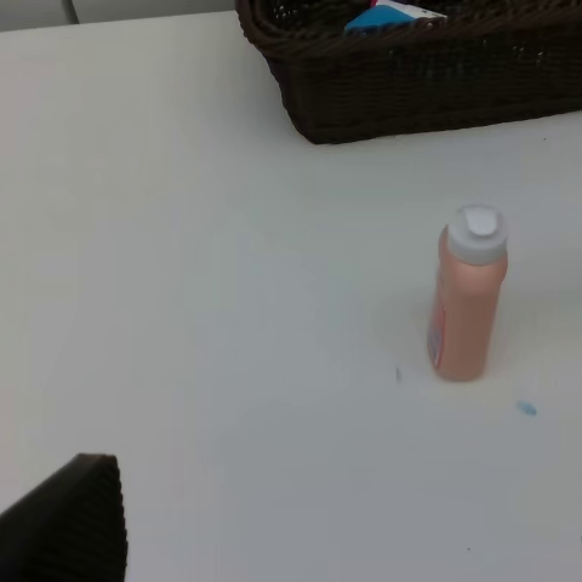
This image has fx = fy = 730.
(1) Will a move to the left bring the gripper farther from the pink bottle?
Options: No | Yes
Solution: Yes
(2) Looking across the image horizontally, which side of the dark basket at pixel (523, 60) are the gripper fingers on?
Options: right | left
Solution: left
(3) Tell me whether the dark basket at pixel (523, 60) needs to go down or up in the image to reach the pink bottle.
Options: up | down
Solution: down
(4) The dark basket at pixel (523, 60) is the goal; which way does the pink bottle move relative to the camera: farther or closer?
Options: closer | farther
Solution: farther
